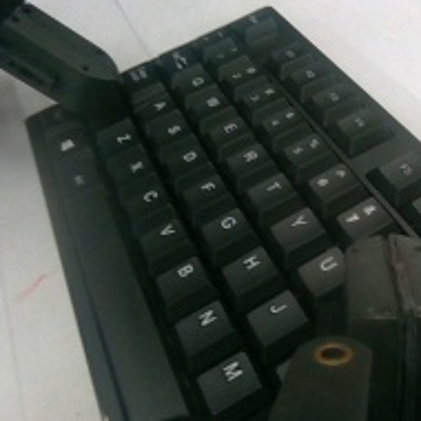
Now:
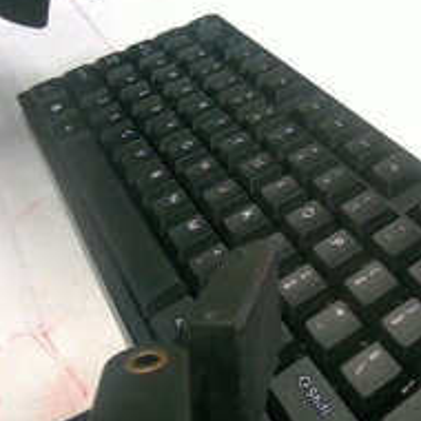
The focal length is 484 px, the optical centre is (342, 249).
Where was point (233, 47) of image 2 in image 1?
[292, 62]
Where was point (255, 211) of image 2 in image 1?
hidden
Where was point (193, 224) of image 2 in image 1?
[233, 369]
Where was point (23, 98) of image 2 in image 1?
[31, 124]
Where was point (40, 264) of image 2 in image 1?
[38, 380]
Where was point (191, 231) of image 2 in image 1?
[229, 381]
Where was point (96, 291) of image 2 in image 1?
out of view
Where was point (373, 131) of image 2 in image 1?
out of view
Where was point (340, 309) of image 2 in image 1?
out of view
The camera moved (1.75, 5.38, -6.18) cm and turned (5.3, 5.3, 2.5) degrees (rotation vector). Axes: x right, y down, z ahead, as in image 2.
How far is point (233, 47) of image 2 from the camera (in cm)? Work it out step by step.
Match in image 1: (292, 62)
Lens distortion: small
Corrected for the turn = (292, 62) rotated by (-5.3, -5.3, -2.5) degrees = (241, 113)
Disparity in y = 113 − 47 = 66 px
Pixels from centre = 113 − 249 = -136 px
Depth = (focal length × move down − pixels from centre × move ahead) ÷ disparity = (484 × 5.38 − (-136) × (-6.18)) ÷ 66 = (2603.92 − 840.48) ÷ 66 = 1763.44 ÷ 66 = 26.7 cm
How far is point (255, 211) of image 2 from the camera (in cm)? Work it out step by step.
Match in image 1: hidden, so can't triangulate
Depth by eye ≈ 18.3 cm
